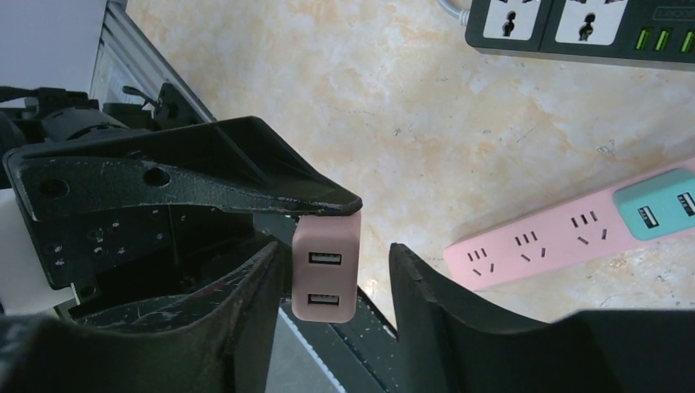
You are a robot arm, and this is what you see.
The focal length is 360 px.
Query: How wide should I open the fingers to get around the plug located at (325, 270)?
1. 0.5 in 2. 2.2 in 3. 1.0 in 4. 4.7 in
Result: 3
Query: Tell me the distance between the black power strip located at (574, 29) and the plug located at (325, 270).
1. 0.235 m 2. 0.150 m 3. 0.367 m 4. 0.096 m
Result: 1
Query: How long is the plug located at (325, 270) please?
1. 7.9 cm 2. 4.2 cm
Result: 2
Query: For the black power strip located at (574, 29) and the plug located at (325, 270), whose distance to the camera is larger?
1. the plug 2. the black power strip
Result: 2
